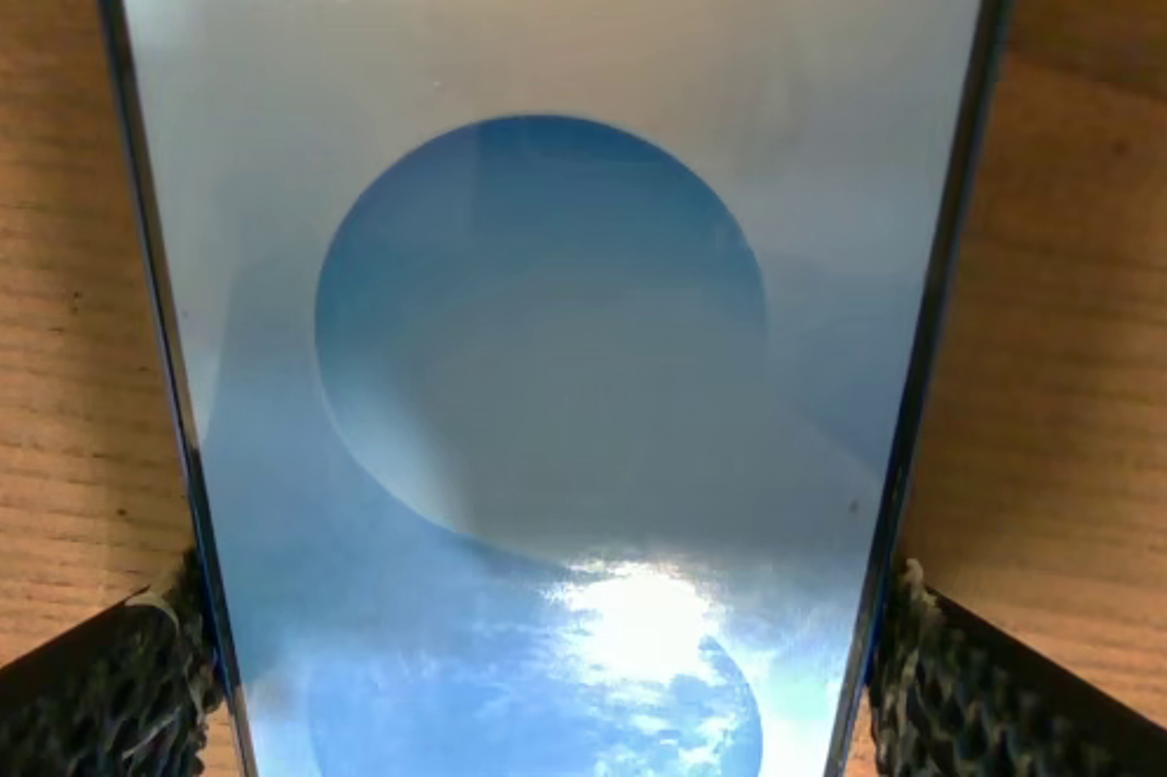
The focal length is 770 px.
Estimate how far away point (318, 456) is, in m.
0.081
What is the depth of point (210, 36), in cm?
6.6
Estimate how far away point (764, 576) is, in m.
0.085
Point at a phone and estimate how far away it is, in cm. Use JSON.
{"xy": [550, 165], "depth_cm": 6.9}
